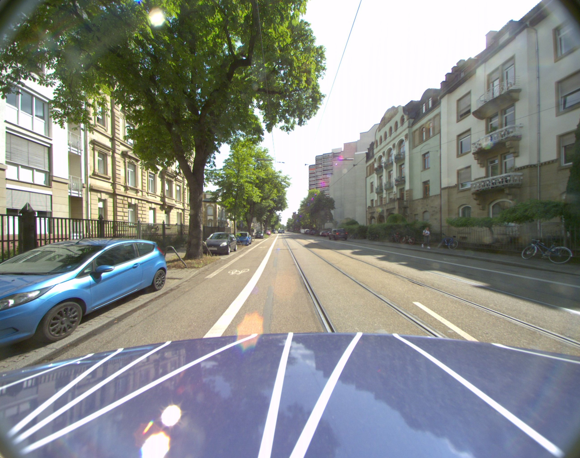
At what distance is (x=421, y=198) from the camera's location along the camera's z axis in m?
25.8

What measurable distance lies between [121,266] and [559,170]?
2307 cm

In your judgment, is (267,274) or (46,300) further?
(267,274)

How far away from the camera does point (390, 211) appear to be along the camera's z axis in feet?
95.9

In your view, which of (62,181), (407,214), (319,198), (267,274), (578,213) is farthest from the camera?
(319,198)

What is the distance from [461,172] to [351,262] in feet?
62.6

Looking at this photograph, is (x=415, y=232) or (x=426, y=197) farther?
(x=426, y=197)

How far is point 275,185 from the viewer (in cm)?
2468

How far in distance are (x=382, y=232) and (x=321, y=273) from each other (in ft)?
60.6

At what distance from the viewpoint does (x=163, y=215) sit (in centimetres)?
2464

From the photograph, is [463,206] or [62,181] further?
[463,206]

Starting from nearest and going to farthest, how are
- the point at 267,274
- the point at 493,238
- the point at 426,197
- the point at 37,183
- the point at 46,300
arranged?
the point at 46,300, the point at 267,274, the point at 37,183, the point at 493,238, the point at 426,197

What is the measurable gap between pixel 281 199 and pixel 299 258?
138ft

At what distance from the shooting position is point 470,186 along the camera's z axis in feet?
65.4

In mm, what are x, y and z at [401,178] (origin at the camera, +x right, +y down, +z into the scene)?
(16109, -7794, 29856)

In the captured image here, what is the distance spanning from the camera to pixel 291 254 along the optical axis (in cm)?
1382

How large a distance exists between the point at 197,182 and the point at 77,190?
11.7m

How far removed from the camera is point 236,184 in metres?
18.0

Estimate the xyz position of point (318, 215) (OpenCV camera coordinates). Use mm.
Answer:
(7397, -4146, 55354)

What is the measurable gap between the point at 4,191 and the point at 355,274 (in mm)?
17669

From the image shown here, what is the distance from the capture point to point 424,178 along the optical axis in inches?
993

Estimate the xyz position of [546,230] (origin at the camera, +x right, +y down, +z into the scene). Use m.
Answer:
(14.35, -0.05, 11.44)

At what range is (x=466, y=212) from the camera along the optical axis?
20.4m
